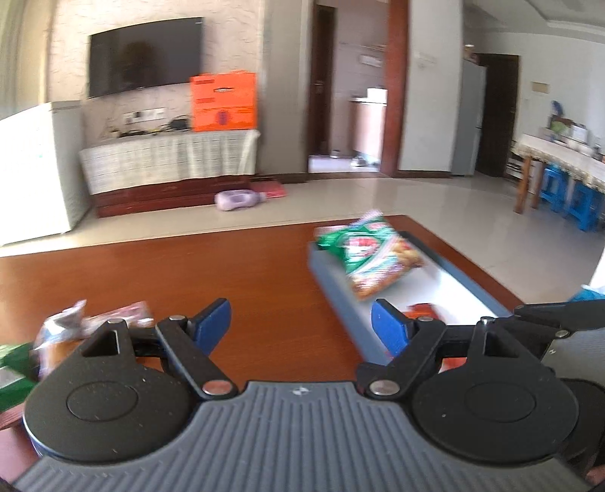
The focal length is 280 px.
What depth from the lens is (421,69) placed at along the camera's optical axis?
2308mm

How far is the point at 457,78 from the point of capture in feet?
8.089

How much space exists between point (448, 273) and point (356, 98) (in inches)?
139.94

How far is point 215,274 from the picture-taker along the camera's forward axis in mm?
393

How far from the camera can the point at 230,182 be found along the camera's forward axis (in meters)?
1.864

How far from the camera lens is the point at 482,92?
2.650m

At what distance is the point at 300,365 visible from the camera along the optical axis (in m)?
0.265

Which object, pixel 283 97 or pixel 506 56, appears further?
pixel 506 56

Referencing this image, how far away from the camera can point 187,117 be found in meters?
1.917

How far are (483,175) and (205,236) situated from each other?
163.35 inches

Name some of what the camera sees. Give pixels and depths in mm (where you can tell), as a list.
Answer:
- grey tray (340, 298): 319 mm
- orange packet (422, 310)
- green chip bag (373, 253): 336 mm
- green packet (16, 365)
- crumpled wrapped snack (94, 322)

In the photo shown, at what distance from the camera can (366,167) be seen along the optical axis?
10.183ft

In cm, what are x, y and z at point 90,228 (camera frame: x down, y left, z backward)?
(-7.8, 142.7, -151.5)

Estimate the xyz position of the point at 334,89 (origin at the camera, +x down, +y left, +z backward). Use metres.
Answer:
(-1.932, -0.393, -3.312)

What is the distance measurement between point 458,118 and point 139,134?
319.4cm

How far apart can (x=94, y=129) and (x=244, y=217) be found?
4.845 feet

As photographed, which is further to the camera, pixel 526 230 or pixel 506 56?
pixel 506 56

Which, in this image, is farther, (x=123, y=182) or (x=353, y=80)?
(x=353, y=80)
